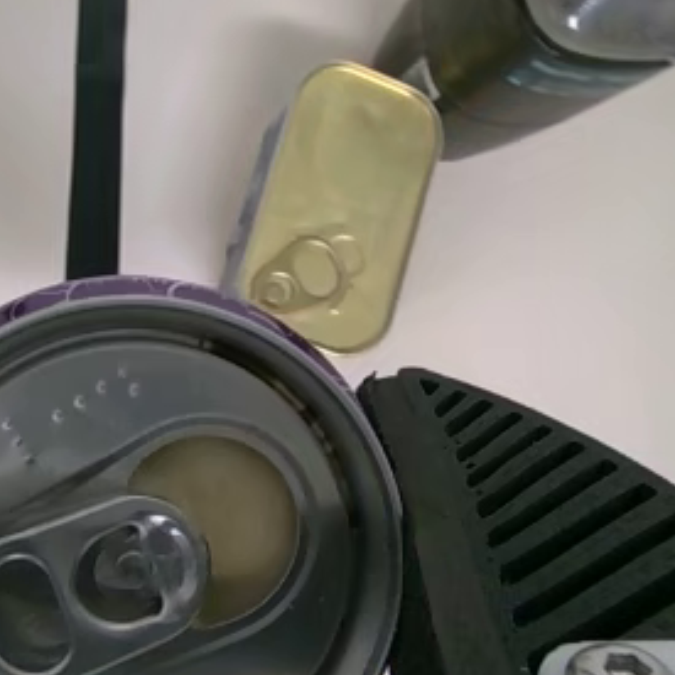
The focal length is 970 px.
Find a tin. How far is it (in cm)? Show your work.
Position in the image: (342, 204)
Edges: (253, 180), (415, 229)
Apparent span = √((415 - 253)² + (229 - 180)²) = 169 px
Physical span ≈ 5.9 cm
Distance from the camera = focal length × physical span / apparent span = 970 × 5.9 / 169 = 33.9 cm
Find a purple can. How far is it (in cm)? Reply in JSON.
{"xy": [133, 563], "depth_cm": 9.3}
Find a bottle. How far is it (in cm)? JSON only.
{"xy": [526, 20], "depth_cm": 27.9}
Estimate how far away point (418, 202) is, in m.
0.338
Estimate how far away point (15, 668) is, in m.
0.093
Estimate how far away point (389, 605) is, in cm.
9.7
